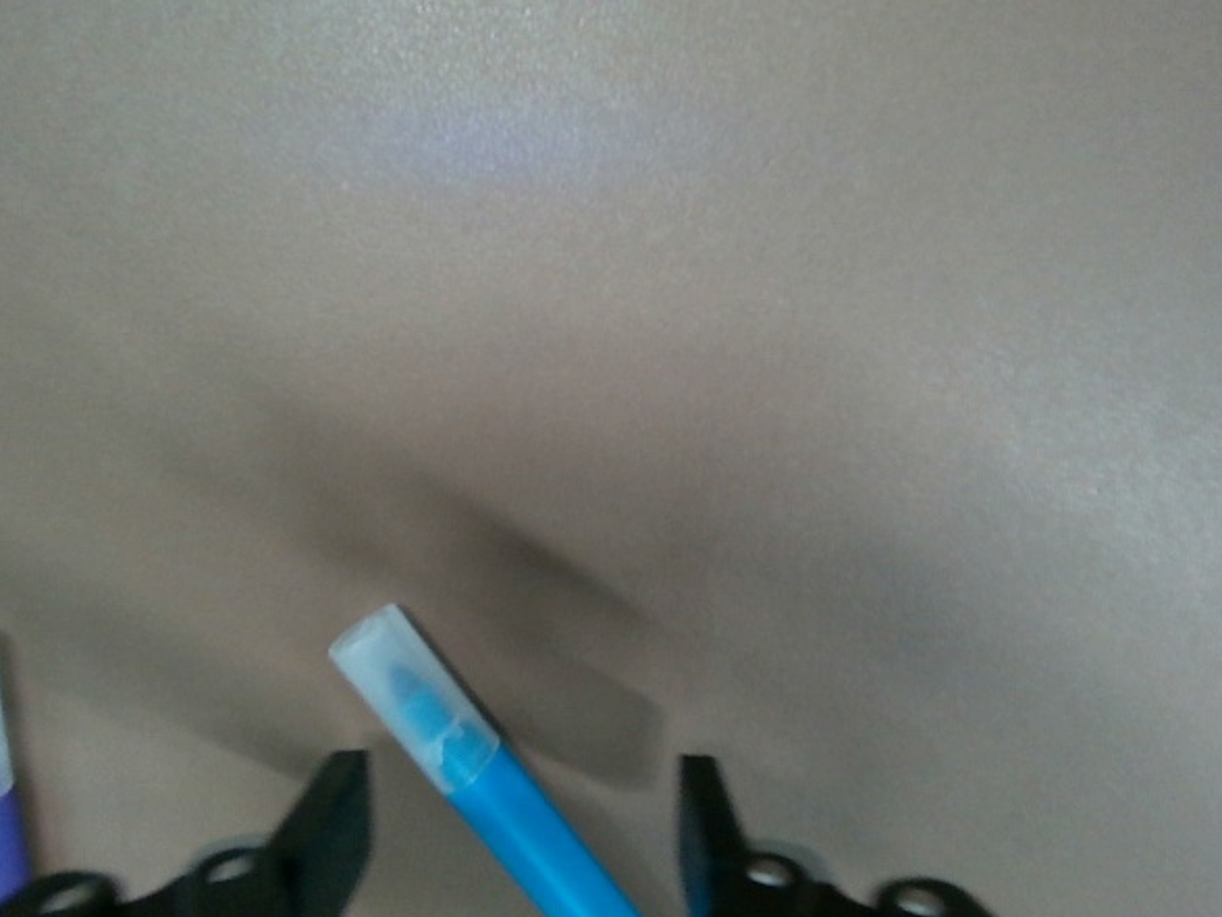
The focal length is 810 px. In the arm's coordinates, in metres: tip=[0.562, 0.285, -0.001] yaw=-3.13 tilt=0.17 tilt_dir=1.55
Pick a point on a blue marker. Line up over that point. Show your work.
Blue marker: pixel (506, 814)
Where the gripper would land: (529, 795)
Gap right in the picture ≈ -0.005 m
Gap up in the picture ≈ 0.000 m
Picture right, in the arm's axes = (cos(yaw), sin(yaw)) = (cos(-3.13), sin(-3.13)) = (-1.000, -0.012)
Picture up, in the arm's axes = (-sin(yaw), cos(yaw)) = (0.012, -1.000)
Move = gap right × picture right + gap up × picture up = -0.005 × (-1.000, -0.012) + 0.000 × (0.012, -1.000) = (0.005, 0.000) m
Goal = tip + move = (0.562, 0.285) + (0.005, 0.000) = (0.567, 0.285) m
Length of the move = √(0.005² + 0.000²) = 0.005 m
Lined up before moving (within 0.02 m)? 0.005 < 0.02, so yes
